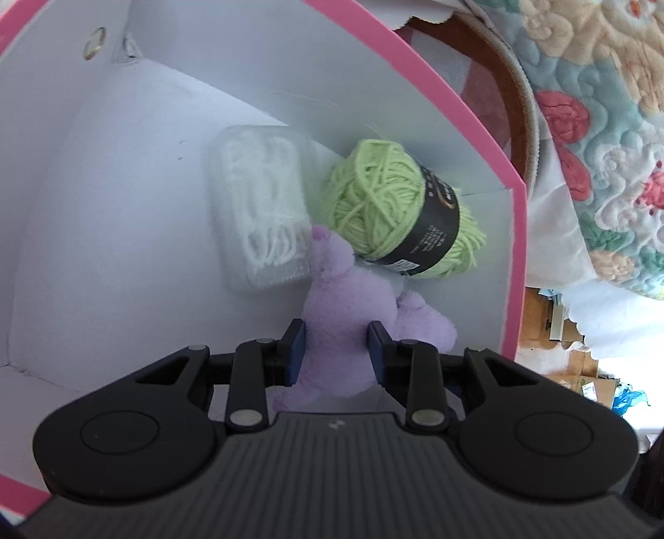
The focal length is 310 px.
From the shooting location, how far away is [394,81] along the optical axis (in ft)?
0.460

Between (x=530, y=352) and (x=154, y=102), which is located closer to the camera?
(x=154, y=102)

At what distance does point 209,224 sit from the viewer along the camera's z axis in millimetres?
168

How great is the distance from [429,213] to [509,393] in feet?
0.416

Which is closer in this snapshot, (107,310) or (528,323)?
(107,310)

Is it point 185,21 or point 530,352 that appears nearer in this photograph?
point 185,21

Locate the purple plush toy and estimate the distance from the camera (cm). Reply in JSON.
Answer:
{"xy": [332, 307], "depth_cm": 14.6}

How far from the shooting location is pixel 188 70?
151 mm

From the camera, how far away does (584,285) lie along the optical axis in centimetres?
43.4

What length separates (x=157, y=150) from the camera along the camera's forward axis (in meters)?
0.148

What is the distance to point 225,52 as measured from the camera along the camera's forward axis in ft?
0.445

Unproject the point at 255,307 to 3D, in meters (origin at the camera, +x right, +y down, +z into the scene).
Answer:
(-0.049, 0.031, 0.185)

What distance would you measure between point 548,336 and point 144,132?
87.2 cm

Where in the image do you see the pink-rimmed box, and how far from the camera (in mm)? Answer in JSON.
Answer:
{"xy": [517, 257], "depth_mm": 192}

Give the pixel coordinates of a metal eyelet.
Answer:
(94, 44)

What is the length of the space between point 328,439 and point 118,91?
19.7 cm

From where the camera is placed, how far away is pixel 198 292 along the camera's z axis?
163 mm

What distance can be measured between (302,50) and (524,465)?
17.7 cm

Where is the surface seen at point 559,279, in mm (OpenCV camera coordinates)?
(260, 26, 289)

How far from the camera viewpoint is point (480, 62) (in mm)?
184
